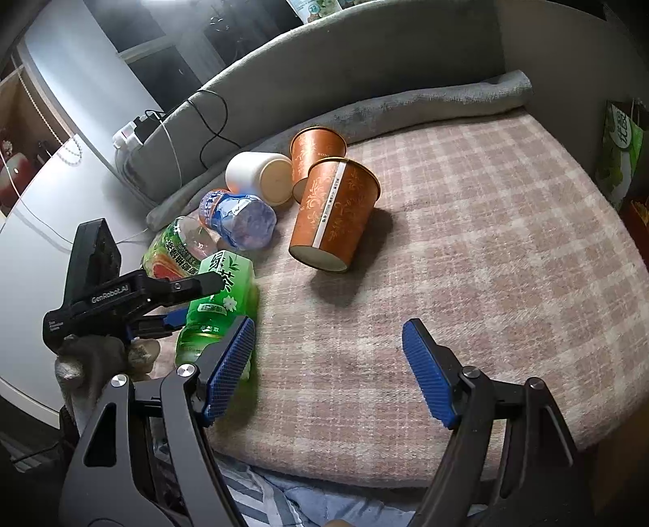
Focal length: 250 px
The direct distance between the grey cushioned backrest at pixel (365,73) and the rolled grey towel at pixel (426,106) works out to 10.4 cm.
In camera coordinates, the point at (342,159) has a depth of 20.6 cm.
From the viewpoint of this photo, the pink-and-beige checked blanket at pixel (467,251) is 17.7 cm away.
Comparing the point at (168,72) and the rolled grey towel at pixel (426,106), the more distant object is the point at (168,72).
In the real scene, the pink-and-beige checked blanket at pixel (467,251) and the point at (258,101) are separated by 37.6 cm, point to point.
Between the grey cushioned backrest at pixel (365,73) and the point at (461,305), the one lying at greater depth is the grey cushioned backrest at pixel (365,73).
